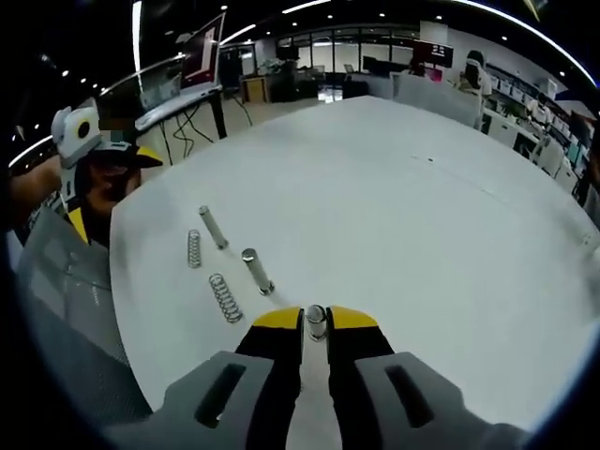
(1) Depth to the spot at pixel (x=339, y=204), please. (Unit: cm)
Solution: 26.2 cm
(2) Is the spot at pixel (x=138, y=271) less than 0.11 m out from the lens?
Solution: no
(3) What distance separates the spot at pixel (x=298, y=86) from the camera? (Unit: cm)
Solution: 390.5 cm
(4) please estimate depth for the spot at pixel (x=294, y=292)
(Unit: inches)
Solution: 7.0 in
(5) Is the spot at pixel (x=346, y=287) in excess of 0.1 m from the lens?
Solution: yes
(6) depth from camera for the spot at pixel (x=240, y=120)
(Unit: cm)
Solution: 311.6 cm
